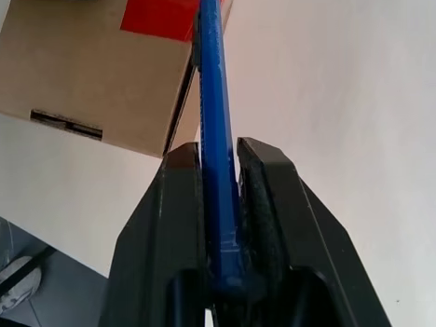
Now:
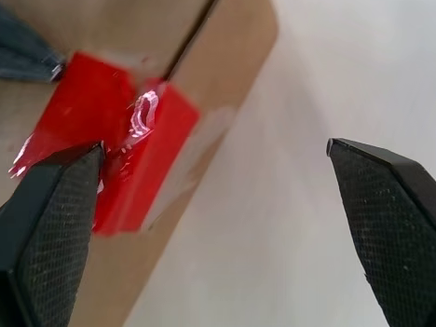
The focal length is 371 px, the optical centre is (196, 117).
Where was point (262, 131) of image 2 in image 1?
hidden
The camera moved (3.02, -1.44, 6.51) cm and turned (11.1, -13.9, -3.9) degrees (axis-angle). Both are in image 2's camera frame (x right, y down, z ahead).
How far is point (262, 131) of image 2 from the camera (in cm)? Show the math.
In image 1: hidden, so can't triangulate
Depth by eye: about 15.5 cm
